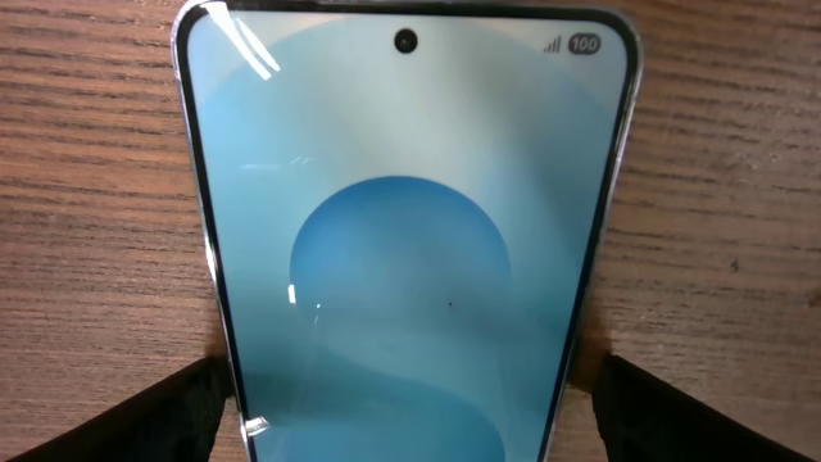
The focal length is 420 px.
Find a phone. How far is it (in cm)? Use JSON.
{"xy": [408, 127], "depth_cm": 7.1}
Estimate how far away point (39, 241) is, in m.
0.09
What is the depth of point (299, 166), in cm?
7.4
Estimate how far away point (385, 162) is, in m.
0.07
